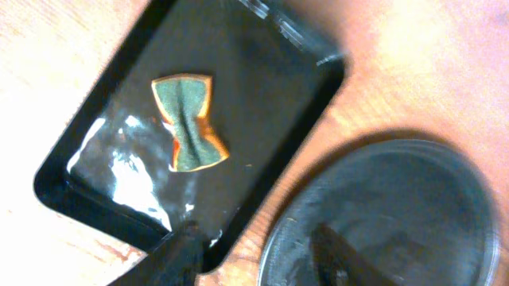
The arm brings its fingertips to the small rectangular black tray at (262, 88) by translating the gripper 7 mm right, 2 mm up and 208 mm forward.
